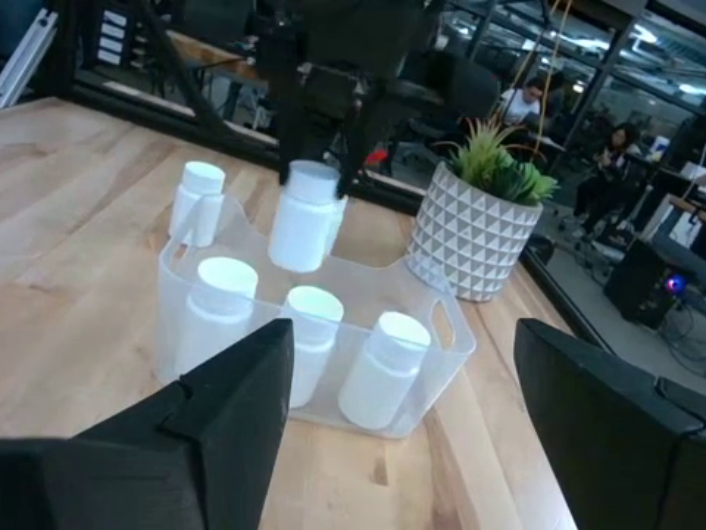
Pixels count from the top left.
Question: Compare point (205, 346) with point (389, 259): which one is closer to the camera?
Answer: point (205, 346)

Question: Compare point (5, 389) with point (130, 308): which one is closer to the camera?
Answer: point (5, 389)

Question: Compare point (224, 377) with point (684, 68): which one is closer to the camera?
Answer: point (224, 377)

Question: Is distance camera to point (230, 377) smaller than 20 centimetres?
Answer: yes

Question: Report the point-to-point distance between point (5, 389) and point (684, 68). No need to be exact.
Answer: 540 centimetres

